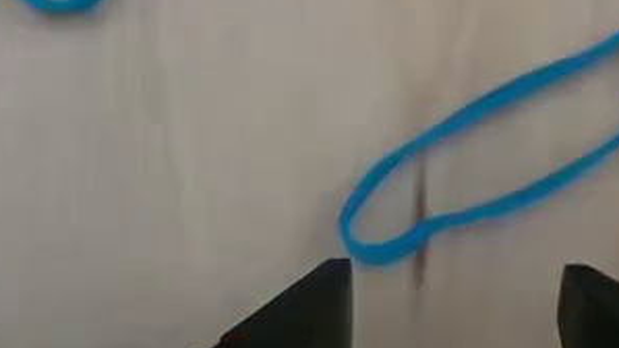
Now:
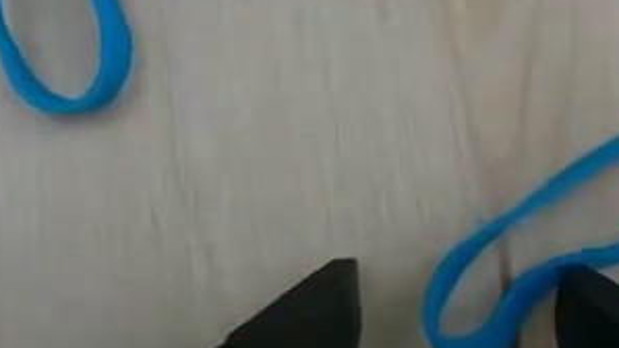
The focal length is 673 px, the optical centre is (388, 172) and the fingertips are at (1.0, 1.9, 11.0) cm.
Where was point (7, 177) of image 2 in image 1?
out of view
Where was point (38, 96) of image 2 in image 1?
out of view
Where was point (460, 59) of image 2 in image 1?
out of view
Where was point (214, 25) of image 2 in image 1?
out of view
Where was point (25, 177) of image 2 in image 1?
[15, 71]
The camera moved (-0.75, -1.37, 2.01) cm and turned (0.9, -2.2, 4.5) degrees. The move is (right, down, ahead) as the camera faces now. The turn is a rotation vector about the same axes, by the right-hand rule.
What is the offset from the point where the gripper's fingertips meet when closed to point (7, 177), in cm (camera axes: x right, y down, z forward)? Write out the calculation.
Same point in image 1: out of view, so can't triangulate
Depth by eye ≈ 10.5 cm
Right of the camera = (x − centre x) × depth ÷ focal length = (7 − 388) × 10.5 ÷ 673 = -5.9 cm
Down from the camera = (y − centre y) × depth ÷ focal length = (177 − 172) × 10.5 ÷ 673 = 0.1 cm
Offset = (right, down, depth) − fingertips = (-5.9, 0.1, 10.5) − (1.0, 1.9, 11.0) = (-6.9, -1.8, -0.5) cm
Between the fingers? no
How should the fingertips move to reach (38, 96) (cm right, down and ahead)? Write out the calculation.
Same point in image 1: out of view, so can't triangulate
Depth by eye ≈ 10.5 cm
Right of the camera = (x − centre x) × depth ÷ focal length = (38 − 388) × 10.5 ÷ 673 = -5.5 cm
Down from the camera = (y − centre y) × depth ÷ focal length = (96 − 172) × 10.5 ÷ 673 = -1.2 cm
Offset = (right, down, depth) − fingertips = (-5.5, -1.2, 10.5) − (1.0, 1.9, 11.0) = (-6.5, -3.1, -0.5) cm
Between the fingers? no
